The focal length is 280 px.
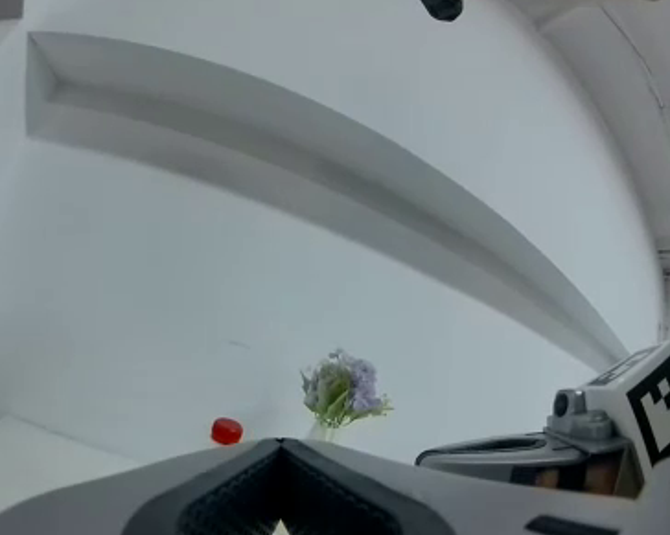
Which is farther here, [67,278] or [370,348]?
[370,348]

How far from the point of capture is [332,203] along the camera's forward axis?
0.62m

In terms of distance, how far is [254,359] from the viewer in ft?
1.65

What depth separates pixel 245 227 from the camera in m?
0.53

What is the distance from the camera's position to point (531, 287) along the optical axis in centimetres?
94.7

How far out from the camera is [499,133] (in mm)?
710

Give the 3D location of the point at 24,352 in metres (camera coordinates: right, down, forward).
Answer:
(-0.569, 0.141, 0.304)

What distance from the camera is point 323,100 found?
46.4 cm

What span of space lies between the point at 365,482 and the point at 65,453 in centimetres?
57.5

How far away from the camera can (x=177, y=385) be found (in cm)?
42.9

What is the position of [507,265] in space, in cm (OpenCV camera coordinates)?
(56.8, -1.7, 88.2)

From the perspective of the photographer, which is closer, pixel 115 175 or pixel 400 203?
pixel 115 175

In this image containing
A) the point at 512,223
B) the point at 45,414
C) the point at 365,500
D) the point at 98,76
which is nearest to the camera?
the point at 365,500

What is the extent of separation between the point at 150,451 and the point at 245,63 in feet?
2.41

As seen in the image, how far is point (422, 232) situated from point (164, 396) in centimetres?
70.5

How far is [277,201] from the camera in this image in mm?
569

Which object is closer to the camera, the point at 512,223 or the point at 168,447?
the point at 168,447

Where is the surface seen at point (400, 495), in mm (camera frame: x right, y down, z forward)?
(19, 56, 57)

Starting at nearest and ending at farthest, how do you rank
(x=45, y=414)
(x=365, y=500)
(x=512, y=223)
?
(x=365, y=500) < (x=45, y=414) < (x=512, y=223)

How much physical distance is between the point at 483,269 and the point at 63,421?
111.5cm

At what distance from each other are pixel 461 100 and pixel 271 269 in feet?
2.06

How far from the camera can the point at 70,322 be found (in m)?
0.36

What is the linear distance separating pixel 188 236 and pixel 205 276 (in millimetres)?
85
